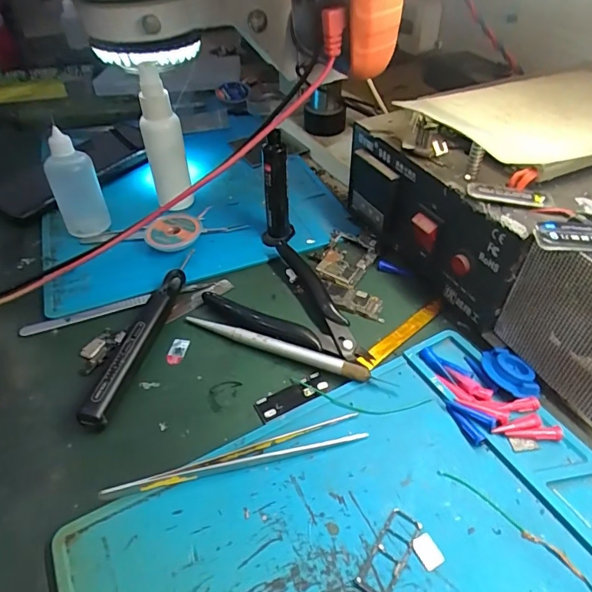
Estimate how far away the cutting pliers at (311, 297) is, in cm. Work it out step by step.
Edge pixels: (277, 243), (355, 361)
Actual span across the line of sight ≈ 9.6 cm
Apparent span = √((355 - 277)² + (361 - 243)²) = 141 px
Focal length ≈ 460 px
Distance from the camera = focal length × actual span / apparent span = 460 × 9.6 / 141 = 31.3 cm
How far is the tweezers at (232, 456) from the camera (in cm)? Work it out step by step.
Edge pixels: (97, 494), (356, 417)
Actual span across the line of sight ≈ 13.8 cm
Apparent span = √((356 - 97)² + (494 - 417)²) = 270 px
Distance from the camera = focal length × actual span / apparent span = 460 × 13.8 / 270 = 23.5 cm
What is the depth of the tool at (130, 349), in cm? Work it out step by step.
Edge pixels: (177, 269), (86, 426)
Actual span across the line of sight ≈ 11.8 cm
Apparent span = √((177 - 86)² + (426 - 269)²) = 181 px
Distance from the camera = focal length × actual span / apparent span = 460 × 11.8 / 181 = 30.0 cm
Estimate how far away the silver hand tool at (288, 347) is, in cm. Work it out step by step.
Edge pixels: (185, 317), (370, 377)
Actual span across the line of sight ≈ 12.3 cm
Apparent span = √((370 - 185)² + (377 - 317)²) = 194 px
Distance from the camera = focal length × actual span / apparent span = 460 × 12.3 / 194 = 29.2 cm
